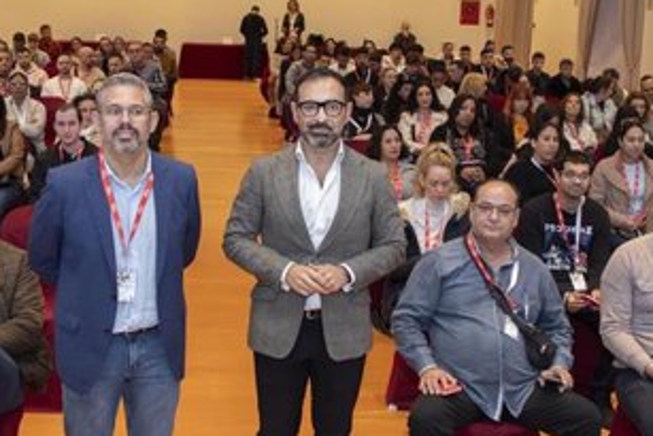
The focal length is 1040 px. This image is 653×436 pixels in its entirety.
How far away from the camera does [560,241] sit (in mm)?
5095

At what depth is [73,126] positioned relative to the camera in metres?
6.51

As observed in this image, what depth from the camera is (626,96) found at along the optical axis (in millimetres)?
10590

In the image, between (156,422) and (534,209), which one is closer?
(156,422)

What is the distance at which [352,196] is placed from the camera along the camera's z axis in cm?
336

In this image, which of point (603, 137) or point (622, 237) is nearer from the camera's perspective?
point (622, 237)

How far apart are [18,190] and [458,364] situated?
380 centimetres

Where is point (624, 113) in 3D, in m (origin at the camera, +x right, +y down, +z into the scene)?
(2.61, -0.92, 9.18)

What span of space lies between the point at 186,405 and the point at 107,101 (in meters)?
2.27

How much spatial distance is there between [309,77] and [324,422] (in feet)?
3.75

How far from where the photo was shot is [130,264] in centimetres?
321

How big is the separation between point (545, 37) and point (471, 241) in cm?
1397

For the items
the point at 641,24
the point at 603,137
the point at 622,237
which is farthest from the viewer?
the point at 641,24

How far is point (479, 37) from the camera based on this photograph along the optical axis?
874 inches

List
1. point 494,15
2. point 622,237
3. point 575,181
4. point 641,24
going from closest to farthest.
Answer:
point 575,181, point 622,237, point 641,24, point 494,15

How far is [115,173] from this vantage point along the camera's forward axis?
3.20 metres

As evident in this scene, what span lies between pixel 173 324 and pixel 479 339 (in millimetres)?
1170

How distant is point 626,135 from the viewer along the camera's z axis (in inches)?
245

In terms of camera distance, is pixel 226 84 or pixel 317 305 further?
pixel 226 84

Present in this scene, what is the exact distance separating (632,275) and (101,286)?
6.77ft

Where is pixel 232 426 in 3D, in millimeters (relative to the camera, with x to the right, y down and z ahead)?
(-431, 956, 4769)

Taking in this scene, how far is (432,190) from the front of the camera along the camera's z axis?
5.57m

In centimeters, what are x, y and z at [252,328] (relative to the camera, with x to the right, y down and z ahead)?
(-25, 36, 341)
